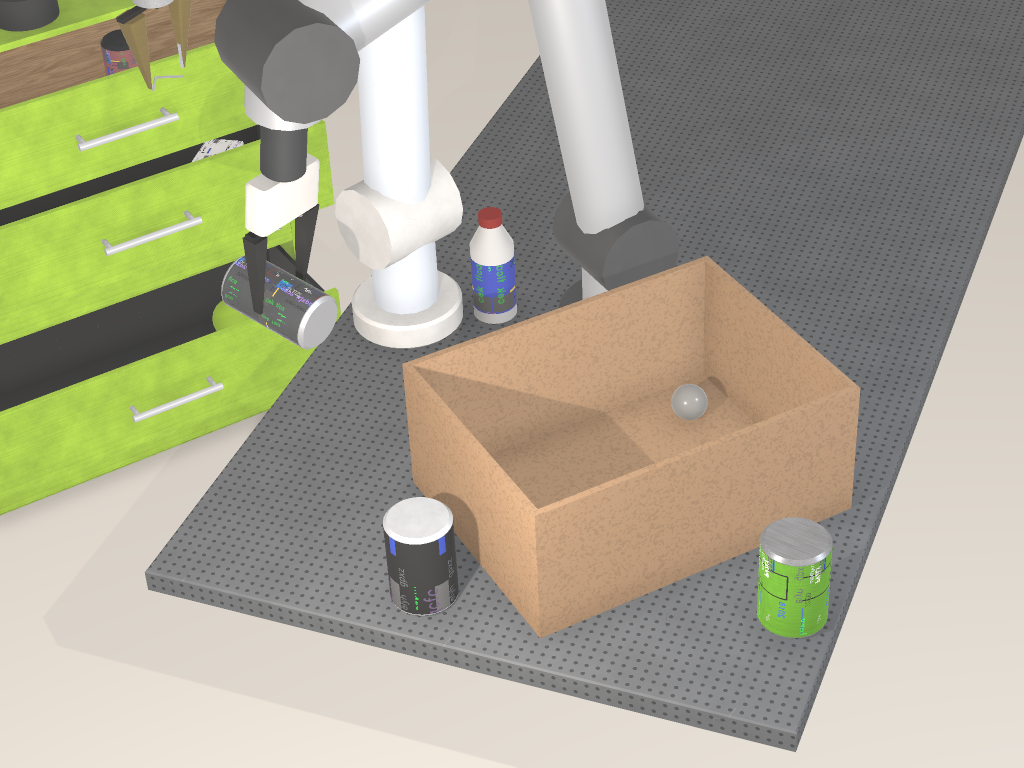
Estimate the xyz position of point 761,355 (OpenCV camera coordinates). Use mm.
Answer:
(286, -33, 2368)

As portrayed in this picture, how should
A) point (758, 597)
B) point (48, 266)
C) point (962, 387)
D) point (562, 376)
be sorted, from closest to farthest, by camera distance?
point (758, 597)
point (562, 376)
point (48, 266)
point (962, 387)

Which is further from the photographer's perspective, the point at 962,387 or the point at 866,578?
the point at 962,387

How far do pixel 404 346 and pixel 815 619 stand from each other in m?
0.695

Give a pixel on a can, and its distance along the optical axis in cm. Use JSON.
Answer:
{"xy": [282, 304], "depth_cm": 228.1}

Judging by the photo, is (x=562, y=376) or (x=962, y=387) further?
(x=962, y=387)

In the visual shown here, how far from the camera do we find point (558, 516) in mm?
2085

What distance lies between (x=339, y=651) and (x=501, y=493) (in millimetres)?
1101

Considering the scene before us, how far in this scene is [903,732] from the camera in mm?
2982

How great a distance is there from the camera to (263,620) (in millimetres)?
3223

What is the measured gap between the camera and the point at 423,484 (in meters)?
2.353

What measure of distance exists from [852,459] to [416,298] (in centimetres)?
61.2

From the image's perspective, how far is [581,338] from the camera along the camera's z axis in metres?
2.383

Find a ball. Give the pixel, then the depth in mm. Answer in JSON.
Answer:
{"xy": [689, 401], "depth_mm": 2419}

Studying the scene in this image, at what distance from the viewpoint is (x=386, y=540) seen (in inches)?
85.18

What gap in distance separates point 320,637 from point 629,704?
115.2cm

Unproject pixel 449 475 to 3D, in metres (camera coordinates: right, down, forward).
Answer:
(-0.068, 0.100, 2.261)

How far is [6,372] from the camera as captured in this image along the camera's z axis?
11.172 feet

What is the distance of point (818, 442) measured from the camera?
2.225m
